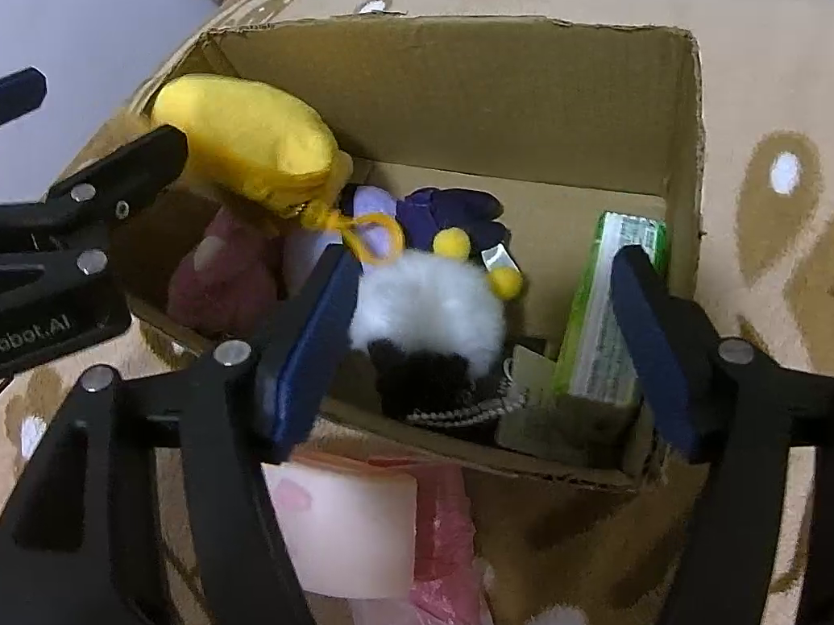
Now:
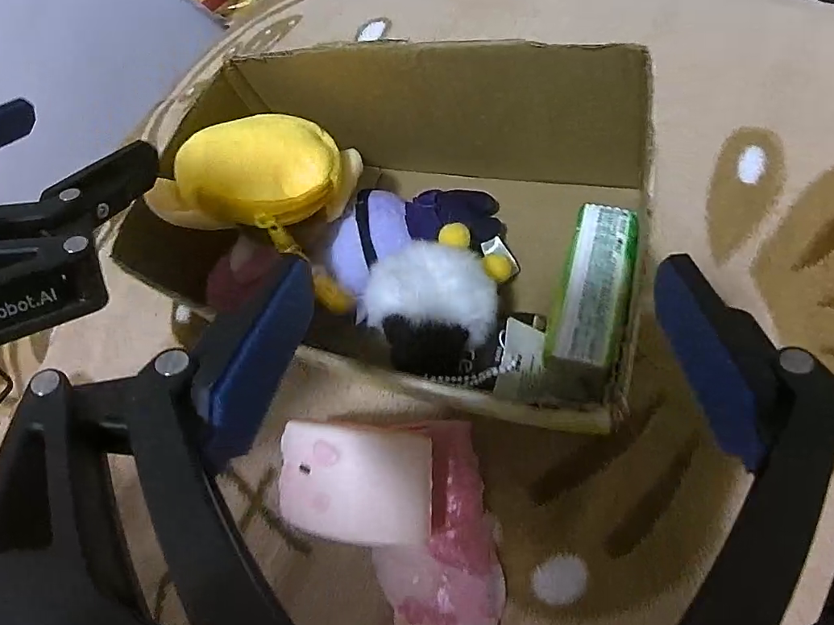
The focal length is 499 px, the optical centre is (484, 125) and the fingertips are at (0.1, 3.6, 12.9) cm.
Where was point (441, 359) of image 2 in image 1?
[436, 390]
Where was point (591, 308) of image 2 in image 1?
[613, 337]
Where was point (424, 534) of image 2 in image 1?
[406, 581]
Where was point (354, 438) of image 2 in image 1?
[329, 480]
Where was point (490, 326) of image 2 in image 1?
[494, 354]
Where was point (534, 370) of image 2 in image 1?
[543, 406]
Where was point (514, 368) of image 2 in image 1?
[521, 405]
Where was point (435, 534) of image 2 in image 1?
[418, 582]
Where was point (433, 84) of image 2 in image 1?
[434, 65]
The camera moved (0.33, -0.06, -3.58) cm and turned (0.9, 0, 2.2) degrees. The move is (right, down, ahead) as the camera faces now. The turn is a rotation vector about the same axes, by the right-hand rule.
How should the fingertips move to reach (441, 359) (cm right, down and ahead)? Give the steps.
Same point in image 1: (436, 390)
Lens distortion: too large to triangulate
Depth ~ 19.4 cm
Right of the camera ~ -1.8 cm
Down from the camera ~ 9.9 cm
From the fingertips = (right, down, depth) - fingertips = (-1.8, 9.9, 19.4) - (0.1, 3.6, 12.9) = (-1.9, 6.3, 6.5) cm
Is that point where the fingertips would close? no
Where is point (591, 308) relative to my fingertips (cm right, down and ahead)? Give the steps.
Same point in image 1: (613, 337)
Lens distortion: too large to triangulate
Depth ~ 18.1 cm
Right of the camera ~ 4.1 cm
Down from the camera ~ 7.1 cm
From the fingertips = (right, down, depth) - fingertips = (4.1, 7.1, 18.1) - (0.1, 3.6, 12.9) = (4.0, 3.5, 5.2) cm
Is that point where the fingertips would close? no
